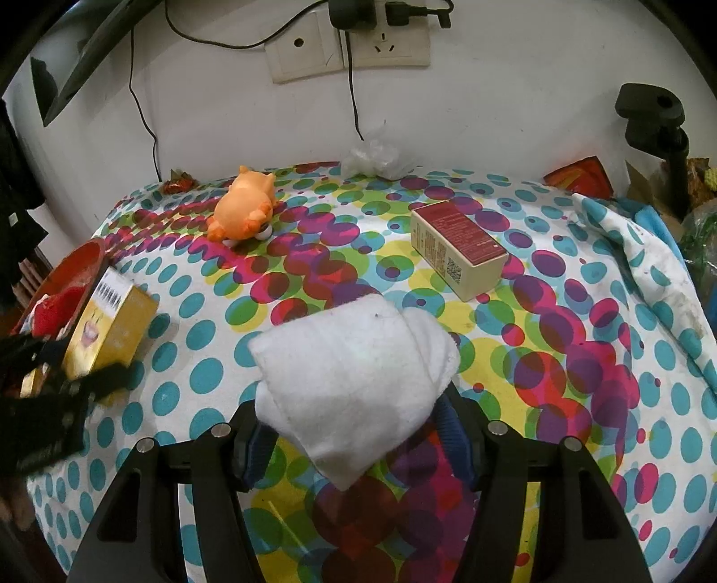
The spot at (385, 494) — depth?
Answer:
9.3 cm
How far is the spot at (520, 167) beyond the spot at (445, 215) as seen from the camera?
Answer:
7.7 cm
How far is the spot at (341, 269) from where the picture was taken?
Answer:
17.9 cm
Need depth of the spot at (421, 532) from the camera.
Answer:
8.0 cm
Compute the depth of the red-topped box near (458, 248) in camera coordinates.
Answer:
13.6 cm
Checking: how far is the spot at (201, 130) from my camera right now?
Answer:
28.3 cm
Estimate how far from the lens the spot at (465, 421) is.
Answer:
7.9 cm
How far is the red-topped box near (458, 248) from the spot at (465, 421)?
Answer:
8.9 cm
